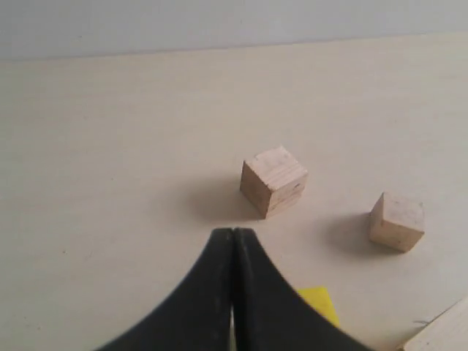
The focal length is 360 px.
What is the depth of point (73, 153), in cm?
42.9
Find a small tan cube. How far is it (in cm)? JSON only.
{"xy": [273, 179], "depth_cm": 35.9}
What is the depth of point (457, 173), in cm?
45.1
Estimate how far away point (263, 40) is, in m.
0.629
